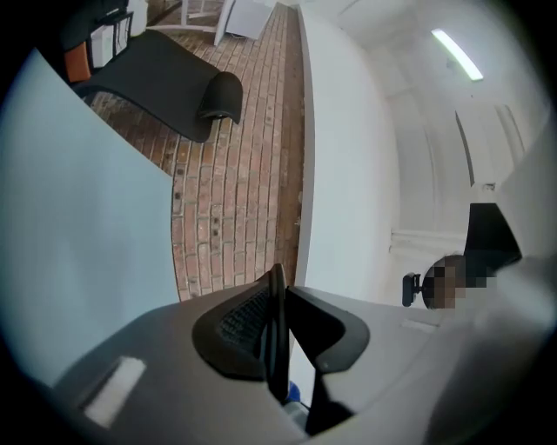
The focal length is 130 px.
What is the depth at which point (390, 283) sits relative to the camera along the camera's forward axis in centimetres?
133.6

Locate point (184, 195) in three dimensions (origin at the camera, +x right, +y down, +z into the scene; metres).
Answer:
(-0.426, -0.114, 0.513)

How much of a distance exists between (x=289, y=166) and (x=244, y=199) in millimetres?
334

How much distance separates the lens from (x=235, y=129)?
23.14 inches

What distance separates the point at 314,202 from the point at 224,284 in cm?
65.0

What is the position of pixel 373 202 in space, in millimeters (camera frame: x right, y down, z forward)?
(804, -155, 970)

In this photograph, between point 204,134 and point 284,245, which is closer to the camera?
point 204,134

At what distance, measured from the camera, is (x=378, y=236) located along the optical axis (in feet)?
3.49

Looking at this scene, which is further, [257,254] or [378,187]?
[378,187]

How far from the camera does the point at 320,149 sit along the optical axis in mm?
671

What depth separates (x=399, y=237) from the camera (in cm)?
118.8

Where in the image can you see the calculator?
[276, 330]

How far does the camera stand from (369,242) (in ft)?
3.21

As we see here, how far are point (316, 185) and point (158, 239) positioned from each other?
2.433 feet

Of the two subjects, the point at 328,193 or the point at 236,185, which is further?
the point at 328,193

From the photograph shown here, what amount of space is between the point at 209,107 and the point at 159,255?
1.891 ft

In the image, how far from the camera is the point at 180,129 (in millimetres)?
321

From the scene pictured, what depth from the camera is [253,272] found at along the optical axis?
27.59 inches
